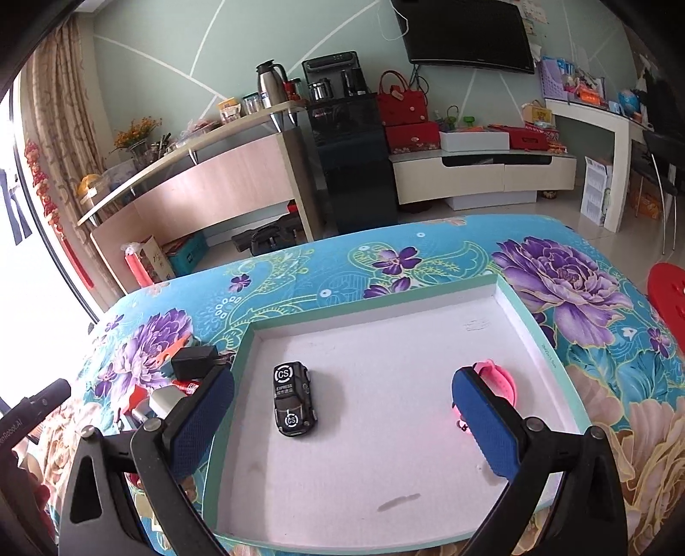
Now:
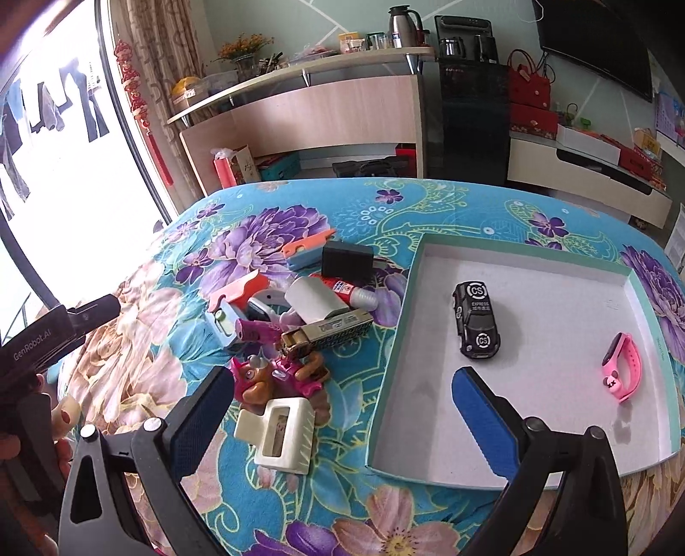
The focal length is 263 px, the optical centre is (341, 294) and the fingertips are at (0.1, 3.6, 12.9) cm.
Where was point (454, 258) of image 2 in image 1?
[286, 336]
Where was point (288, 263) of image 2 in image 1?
[160, 372]
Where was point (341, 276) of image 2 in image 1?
[192, 379]
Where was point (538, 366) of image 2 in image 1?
[366, 429]
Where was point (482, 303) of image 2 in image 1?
[286, 386]
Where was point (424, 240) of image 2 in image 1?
[253, 328]
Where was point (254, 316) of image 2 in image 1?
[138, 424]
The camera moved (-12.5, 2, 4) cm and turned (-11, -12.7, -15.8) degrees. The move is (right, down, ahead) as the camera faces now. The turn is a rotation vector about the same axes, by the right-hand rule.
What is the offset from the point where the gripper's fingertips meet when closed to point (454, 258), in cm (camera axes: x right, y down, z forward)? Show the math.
In image 1: (286, 336)
Lens distortion: too large to triangulate
Estimated depth ≈ 27.0 cm
Right of the camera ≈ 12.5 cm
Down from the camera ≈ -4.0 cm
From the fingertips = (right, down, depth) - fingertips = (12.5, -4.0, 27.0) - (0.1, 3.6, 12.9) = (12.4, -7.6, 14.1) cm
Between the fingers? no
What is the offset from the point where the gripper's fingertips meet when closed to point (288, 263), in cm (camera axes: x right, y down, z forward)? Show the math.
In image 1: (160, 372)
Lens distortion: too large to triangulate
Estimated depth ≈ 29.8 cm
Right of the camera = (x - centre x) × depth / focal length = (288 - 341) × 29.8 / 263 = -6.0 cm
Down from the camera = (y - centre y) × depth / focal length = (263 - 294) × 29.8 / 263 = -3.5 cm
From the fingertips = (right, down, depth) - fingertips = (-6.0, -3.5, 29.8) - (0.1, 3.6, 12.9) = (-6.1, -7.1, 16.9) cm
Between the fingers? no
